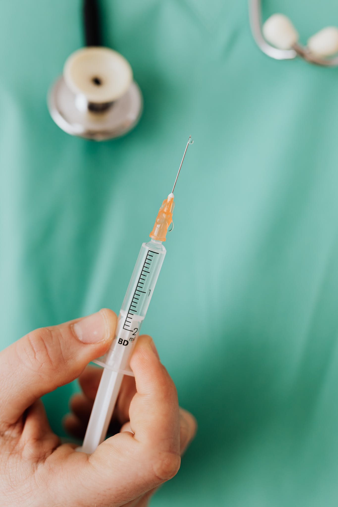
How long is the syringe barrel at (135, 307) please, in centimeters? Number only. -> 5.4
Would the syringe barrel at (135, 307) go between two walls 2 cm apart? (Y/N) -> Y
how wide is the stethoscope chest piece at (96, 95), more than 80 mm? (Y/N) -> N
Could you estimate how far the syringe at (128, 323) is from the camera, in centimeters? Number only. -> 22.4
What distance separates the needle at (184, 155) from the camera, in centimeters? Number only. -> 22.2
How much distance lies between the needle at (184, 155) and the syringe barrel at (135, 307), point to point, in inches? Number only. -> 2.5
